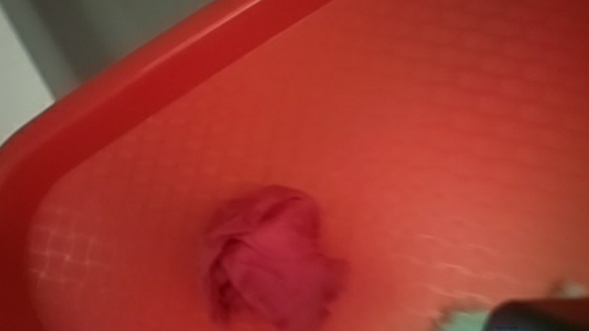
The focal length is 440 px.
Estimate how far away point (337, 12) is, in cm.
16.2
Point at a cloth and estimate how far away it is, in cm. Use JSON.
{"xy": [269, 268], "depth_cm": 11.8}
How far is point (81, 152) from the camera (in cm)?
15.5
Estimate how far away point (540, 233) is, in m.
0.151
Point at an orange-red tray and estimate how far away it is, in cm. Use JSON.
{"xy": [506, 93], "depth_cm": 15.7}
